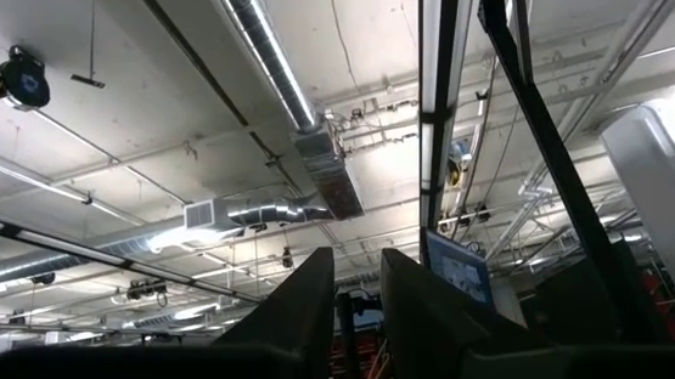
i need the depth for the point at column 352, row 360 125.6 centimetres
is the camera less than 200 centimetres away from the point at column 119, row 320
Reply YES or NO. NO
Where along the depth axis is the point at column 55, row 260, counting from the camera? 313.9 centimetres
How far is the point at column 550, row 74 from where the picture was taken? 247.7 centimetres
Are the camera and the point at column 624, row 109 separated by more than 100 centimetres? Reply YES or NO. YES
